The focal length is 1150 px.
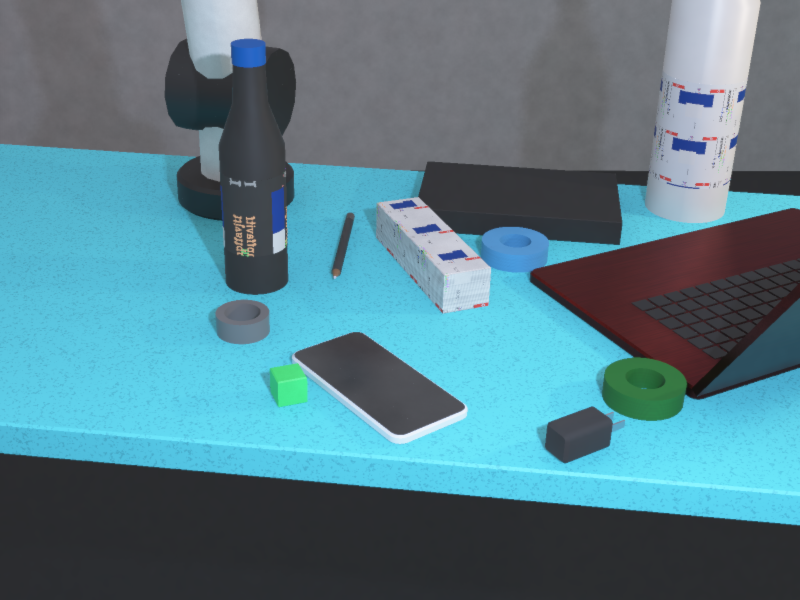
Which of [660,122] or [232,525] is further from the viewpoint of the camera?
[232,525]

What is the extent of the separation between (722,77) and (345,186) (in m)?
0.429

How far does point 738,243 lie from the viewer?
117.7cm

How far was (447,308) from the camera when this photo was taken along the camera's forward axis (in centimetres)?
105.3

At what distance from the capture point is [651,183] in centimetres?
126.5

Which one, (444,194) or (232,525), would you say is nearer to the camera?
(444,194)

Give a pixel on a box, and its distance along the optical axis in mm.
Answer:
(525,201), 1224 mm

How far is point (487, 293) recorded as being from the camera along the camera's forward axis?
1.062m

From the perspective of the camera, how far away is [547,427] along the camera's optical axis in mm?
857

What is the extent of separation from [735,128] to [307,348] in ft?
1.780

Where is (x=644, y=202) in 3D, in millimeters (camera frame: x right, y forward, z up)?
(276, 1297, 110)

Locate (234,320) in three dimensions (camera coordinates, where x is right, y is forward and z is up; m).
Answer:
(-0.143, 0.995, -0.018)

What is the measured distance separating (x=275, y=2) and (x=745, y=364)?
2971 mm

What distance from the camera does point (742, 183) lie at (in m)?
3.888

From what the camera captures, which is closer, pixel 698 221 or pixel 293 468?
pixel 293 468

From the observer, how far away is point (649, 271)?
1115 millimetres

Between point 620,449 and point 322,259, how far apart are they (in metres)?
0.400

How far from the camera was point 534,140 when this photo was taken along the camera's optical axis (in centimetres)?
389.4
